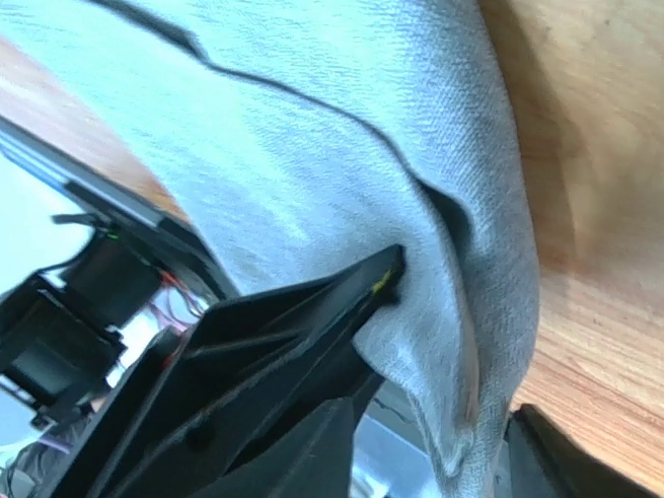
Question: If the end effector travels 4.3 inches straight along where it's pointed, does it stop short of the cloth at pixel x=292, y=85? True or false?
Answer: False.

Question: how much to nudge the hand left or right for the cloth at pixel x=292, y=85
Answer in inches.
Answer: 1.4 to the left

